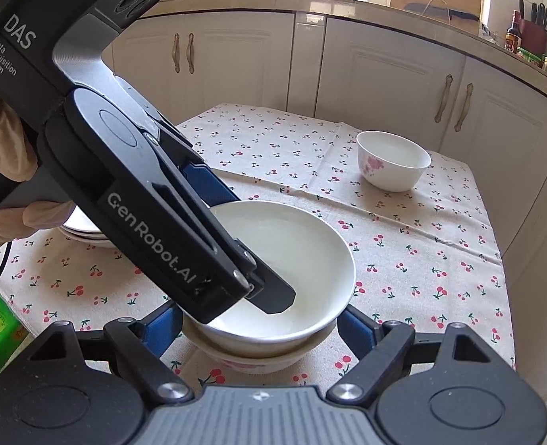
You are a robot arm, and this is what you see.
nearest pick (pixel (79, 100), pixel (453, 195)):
pixel (79, 100)
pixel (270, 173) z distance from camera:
39.8 cm
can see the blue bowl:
no
